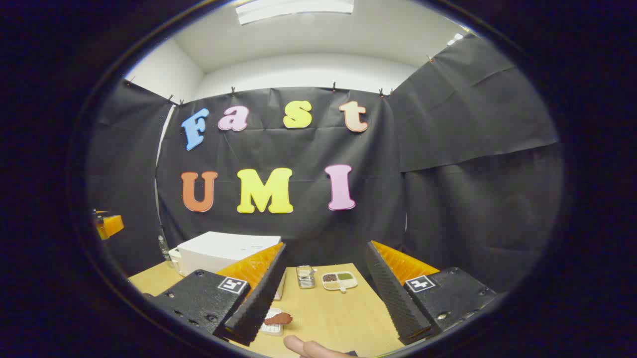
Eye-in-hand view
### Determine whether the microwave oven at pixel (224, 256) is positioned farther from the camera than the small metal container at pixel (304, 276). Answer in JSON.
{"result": false}

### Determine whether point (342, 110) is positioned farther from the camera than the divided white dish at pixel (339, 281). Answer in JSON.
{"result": true}

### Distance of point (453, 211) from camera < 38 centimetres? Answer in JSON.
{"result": false}

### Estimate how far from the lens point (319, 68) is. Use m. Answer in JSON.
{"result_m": 1.159}

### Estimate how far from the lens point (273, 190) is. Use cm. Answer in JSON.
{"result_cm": 93.2}

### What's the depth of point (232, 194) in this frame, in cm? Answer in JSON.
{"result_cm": 88.6}

